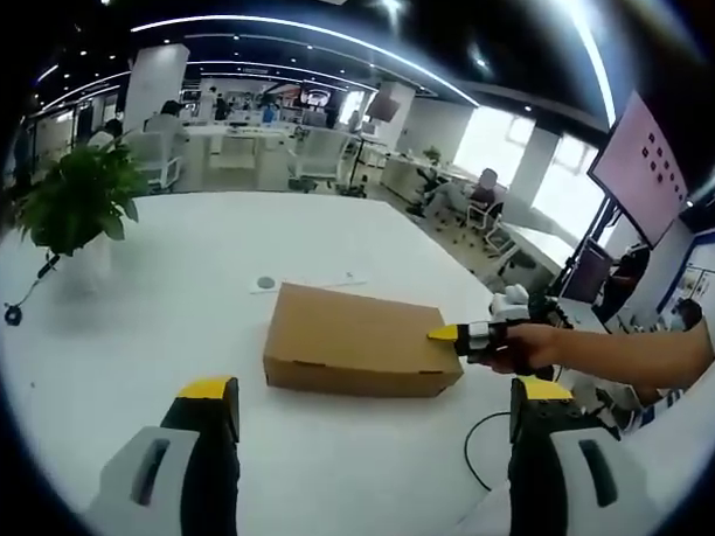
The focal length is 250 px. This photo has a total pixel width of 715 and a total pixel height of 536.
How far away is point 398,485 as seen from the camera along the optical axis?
0.802ft

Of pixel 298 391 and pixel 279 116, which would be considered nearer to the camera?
pixel 298 391

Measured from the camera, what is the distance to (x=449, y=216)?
3.68m

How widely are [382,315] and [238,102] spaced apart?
612.6cm

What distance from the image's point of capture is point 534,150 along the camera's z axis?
3.81 metres

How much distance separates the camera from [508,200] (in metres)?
4.46

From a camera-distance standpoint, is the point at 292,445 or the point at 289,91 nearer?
the point at 292,445

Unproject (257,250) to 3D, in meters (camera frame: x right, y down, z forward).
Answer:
(-0.265, -0.047, 0.619)

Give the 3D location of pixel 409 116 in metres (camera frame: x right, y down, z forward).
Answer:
(1.460, -4.465, 6.160)

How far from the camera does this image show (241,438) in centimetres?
25.2

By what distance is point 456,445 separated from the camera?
0.31 metres

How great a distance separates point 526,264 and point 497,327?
2.39 m

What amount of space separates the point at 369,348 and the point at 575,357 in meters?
0.34

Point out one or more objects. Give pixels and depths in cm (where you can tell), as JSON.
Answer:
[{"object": "potted plant", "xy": [76, 200]}, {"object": "cable", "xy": [466, 449]}, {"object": "white table", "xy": [134, 328]}, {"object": "box", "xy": [356, 340], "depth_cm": 34.8}]

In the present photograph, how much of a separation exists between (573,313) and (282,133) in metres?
3.42

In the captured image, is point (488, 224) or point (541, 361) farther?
point (488, 224)

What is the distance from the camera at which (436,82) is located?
4325mm

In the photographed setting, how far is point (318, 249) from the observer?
70.2cm
